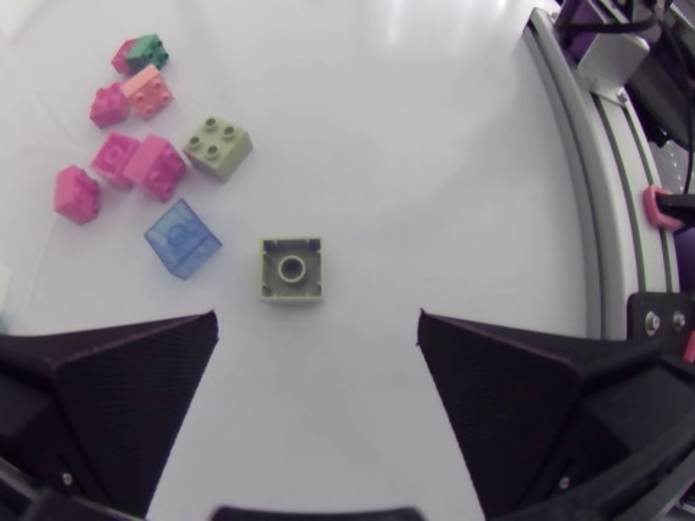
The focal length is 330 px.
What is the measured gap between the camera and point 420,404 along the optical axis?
164 millimetres

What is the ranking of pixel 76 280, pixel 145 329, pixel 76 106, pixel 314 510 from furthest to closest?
1. pixel 76 106
2. pixel 76 280
3. pixel 314 510
4. pixel 145 329

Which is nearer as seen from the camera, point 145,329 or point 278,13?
point 145,329

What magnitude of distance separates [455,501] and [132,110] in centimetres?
36.5

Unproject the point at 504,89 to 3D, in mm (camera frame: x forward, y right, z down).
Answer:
(222, 134, -137)

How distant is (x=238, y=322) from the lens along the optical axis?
0.562 ft

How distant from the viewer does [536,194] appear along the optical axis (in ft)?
0.650

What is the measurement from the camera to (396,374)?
0.168 meters

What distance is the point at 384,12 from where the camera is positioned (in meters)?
0.243

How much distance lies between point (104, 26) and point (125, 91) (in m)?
0.230

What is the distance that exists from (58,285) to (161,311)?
0.098 m

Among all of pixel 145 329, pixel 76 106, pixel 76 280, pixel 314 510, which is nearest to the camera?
pixel 145 329

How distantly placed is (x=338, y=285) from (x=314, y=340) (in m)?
0.032

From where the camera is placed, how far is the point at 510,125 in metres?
0.213

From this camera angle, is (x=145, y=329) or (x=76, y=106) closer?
(x=145, y=329)

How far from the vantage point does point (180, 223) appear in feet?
0.530

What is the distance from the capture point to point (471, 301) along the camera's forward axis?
0.587 feet

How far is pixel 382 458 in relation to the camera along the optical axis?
156 mm

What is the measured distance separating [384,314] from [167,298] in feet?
0.413

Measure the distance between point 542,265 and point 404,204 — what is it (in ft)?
0.326

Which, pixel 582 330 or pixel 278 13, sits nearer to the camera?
pixel 582 330

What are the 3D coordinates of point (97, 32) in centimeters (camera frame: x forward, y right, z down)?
(24.5, -30.8, -28.3)

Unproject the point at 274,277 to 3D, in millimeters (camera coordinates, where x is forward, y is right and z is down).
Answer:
(159, -36, 8)
